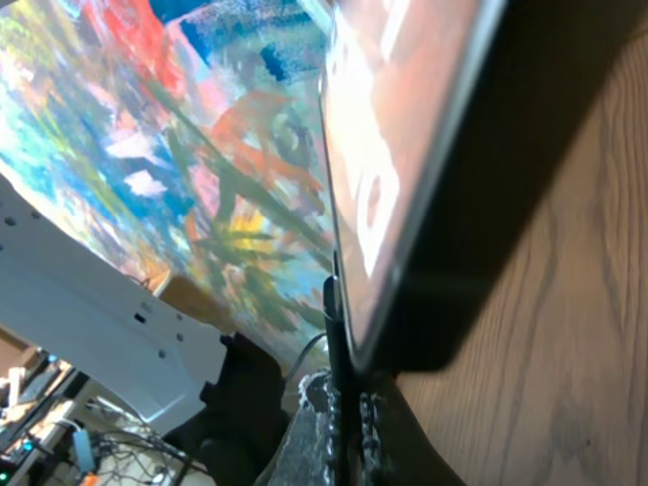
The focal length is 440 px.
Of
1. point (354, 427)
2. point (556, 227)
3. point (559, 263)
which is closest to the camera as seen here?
point (354, 427)

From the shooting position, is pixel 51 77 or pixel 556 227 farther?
pixel 51 77

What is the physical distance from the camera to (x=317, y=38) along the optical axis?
0.723 m

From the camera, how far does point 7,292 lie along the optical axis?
24.4 cm

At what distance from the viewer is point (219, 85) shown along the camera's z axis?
0.886m

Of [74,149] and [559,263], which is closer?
[559,263]

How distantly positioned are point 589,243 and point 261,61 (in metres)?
0.645

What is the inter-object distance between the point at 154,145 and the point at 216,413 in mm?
968

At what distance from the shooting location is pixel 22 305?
0.814 ft

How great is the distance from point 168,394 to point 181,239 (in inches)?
47.44

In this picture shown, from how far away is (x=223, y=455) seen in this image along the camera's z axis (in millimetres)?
298

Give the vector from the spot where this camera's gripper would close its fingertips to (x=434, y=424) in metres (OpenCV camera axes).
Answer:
(0.089, 0.117, 0.267)

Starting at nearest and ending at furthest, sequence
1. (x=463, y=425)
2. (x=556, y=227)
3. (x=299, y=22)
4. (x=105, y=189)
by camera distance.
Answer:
(x=463, y=425) < (x=556, y=227) < (x=299, y=22) < (x=105, y=189)

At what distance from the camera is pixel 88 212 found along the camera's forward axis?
5.101ft

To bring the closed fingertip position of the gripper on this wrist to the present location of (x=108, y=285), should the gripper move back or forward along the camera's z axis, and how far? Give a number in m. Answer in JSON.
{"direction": "forward", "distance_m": 0.185}

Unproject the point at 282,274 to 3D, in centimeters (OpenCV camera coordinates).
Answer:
(-12.3, 9.6, 133.3)

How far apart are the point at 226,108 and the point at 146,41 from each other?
196 mm

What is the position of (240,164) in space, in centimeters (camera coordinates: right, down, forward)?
(-19.4, -18.5, 103.6)

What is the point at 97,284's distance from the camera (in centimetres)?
27.6

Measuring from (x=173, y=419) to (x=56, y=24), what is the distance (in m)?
1.004

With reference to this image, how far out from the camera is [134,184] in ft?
4.252

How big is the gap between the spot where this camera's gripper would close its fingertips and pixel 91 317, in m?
0.221

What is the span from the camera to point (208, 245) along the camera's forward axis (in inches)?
54.41

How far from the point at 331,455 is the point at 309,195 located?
967mm

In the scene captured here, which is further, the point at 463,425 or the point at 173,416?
the point at 463,425

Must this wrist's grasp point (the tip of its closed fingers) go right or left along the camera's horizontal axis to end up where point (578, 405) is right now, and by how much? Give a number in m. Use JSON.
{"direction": "right", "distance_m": 0.168}

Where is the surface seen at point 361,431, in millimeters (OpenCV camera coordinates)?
(6, 30, 69)
